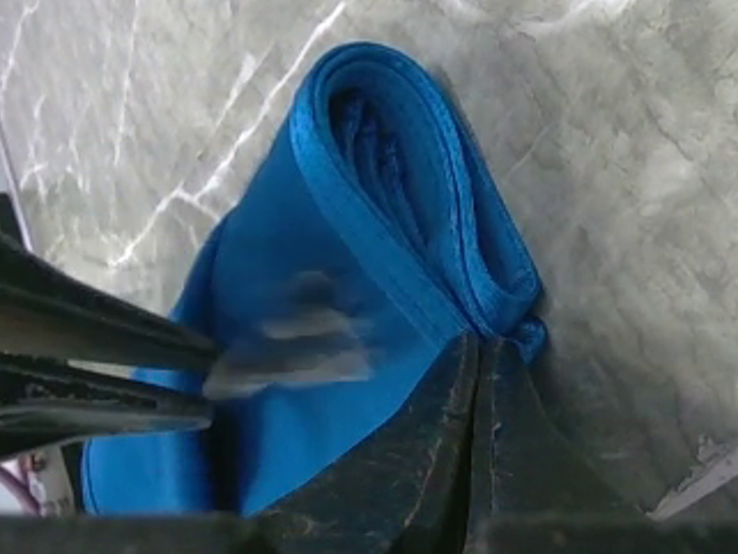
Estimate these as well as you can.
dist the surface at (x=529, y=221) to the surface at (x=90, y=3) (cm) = 26.4
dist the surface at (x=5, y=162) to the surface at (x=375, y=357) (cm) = 44.2
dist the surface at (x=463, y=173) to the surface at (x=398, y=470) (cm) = 7.5
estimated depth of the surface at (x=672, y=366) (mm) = 125
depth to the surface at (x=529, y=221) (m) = 0.149
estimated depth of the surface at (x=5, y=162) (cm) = 56.2
